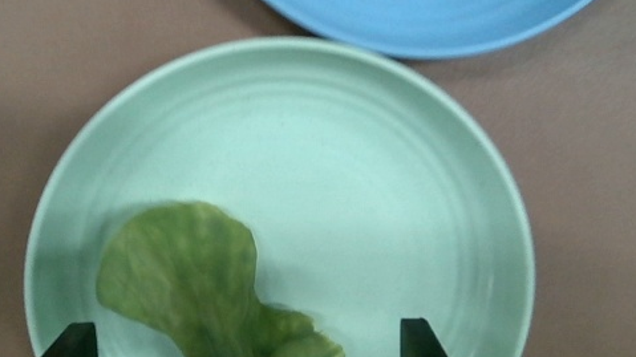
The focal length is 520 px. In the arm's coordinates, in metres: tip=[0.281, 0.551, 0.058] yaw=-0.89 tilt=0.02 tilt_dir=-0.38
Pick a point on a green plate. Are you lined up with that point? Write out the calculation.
Green plate: at (389, 191)
Going straight down, the gripper lands at: (255, 273)
Error right in the image ≈ 0.056 m
Error up in the image ≈ 0.032 m
Image right, in the arm's axes = (cos(yaw), sin(yaw)) = (cos(-0.89), sin(-0.89)) = (0.629, -0.777)
Image up, in the arm's axes = (-sin(yaw), cos(yaw)) = (0.777, 0.629)
Move = error right · image right + error up · image up = 0.056 · (0.629, -0.777) + 0.032 · (0.777, 0.629) = (0.060, -0.023) m
Target = tip + move = (0.281, 0.551) + (0.060, -0.023) = (0.341, 0.528) m
Length of the move = √(0.060² + (-0.023)²) = 0.064 m
Lined up (within 0.02 m)? 0.064 ≥ 0.02, so no
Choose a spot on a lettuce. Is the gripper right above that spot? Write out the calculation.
Lettuce: at (214, 324)
Going straight down, the gripper lands at: (255, 273)
Error right in the image ≈ -0.016 m
Error up in the image ≈ -0.017 m
Image right, in the arm's axes = (cos(yaw), sin(yaw)) = (cos(-0.89), sin(-0.89)) = (0.629, -0.777)
Image up, in the arm's axes = (-sin(yaw), cos(yaw)) = (0.777, 0.629)
Move = error right · image right + error up · image up = -0.016 · (0.629, -0.777) + (-0.017) · (0.777, 0.629) = (-0.023, 0.002) m
Target = tip + move = (0.281, 0.551) + (-0.023, 0.002) = (0.258, 0.553) m
Length of the move = √((-0.023)² + 0.002²) = 0.023 m
Lined up (within 0.02 m)? 0.023 ≥ 0.02, so no
